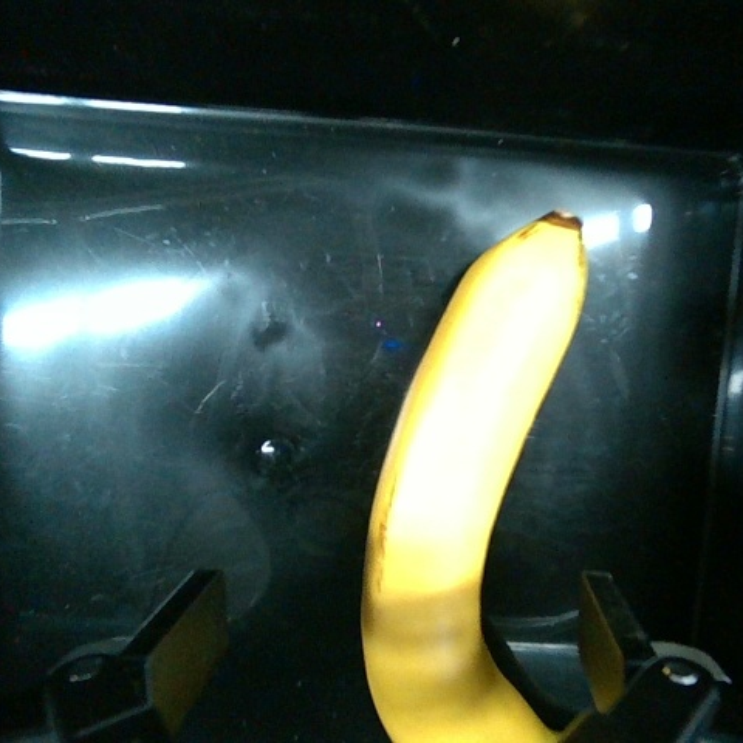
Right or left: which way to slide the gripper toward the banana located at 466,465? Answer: right
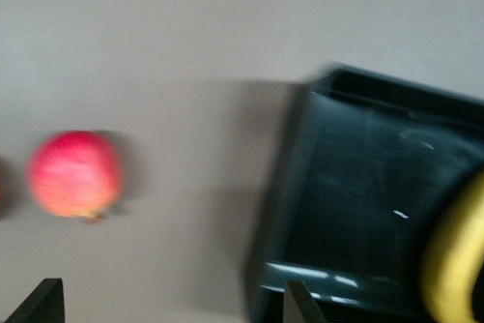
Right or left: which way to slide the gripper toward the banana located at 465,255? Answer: right
